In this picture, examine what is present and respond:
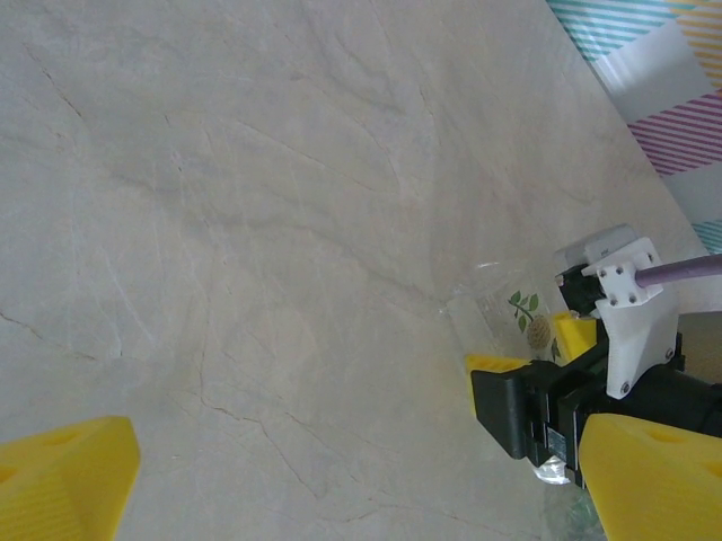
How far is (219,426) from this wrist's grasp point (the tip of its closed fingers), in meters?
0.17

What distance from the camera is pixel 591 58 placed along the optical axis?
1.513 feet

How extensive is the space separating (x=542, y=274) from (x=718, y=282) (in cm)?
36.3

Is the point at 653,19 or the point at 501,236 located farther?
the point at 653,19

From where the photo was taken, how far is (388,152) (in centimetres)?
31.4

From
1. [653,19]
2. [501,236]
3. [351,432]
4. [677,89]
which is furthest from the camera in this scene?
[677,89]

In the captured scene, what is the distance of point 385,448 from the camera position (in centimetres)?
28.9

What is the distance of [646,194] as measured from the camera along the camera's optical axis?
0.50 metres

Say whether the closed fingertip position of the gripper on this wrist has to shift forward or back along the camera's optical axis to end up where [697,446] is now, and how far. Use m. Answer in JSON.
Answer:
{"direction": "back", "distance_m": 0.020}

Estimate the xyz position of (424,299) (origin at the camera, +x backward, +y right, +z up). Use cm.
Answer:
(-31.7, 5.0, -2.0)

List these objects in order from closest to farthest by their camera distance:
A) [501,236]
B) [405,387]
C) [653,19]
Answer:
[405,387], [501,236], [653,19]

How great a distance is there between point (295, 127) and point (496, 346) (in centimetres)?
21.7

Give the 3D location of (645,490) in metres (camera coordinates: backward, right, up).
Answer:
(-0.074, 0.049, -0.037)

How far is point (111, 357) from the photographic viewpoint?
0.21m

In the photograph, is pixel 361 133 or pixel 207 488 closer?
pixel 207 488

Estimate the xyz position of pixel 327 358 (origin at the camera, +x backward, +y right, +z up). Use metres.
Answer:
(-0.274, -0.017, -0.054)

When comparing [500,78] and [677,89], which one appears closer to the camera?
[500,78]

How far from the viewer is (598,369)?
23.3 cm

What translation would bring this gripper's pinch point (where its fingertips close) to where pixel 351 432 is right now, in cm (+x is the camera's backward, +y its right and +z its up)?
(-18.4, -0.3, -6.5)

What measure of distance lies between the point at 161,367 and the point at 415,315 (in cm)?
16.7

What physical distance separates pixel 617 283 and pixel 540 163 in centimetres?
22.8

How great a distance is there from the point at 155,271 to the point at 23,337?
63mm

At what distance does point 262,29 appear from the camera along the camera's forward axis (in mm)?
273

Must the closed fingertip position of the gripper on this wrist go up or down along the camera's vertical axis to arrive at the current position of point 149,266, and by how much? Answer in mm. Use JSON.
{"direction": "up", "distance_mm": 38}

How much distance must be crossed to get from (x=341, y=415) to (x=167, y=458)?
0.332 ft

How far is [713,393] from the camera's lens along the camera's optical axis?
0.20 m

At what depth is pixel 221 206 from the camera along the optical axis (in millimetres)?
250
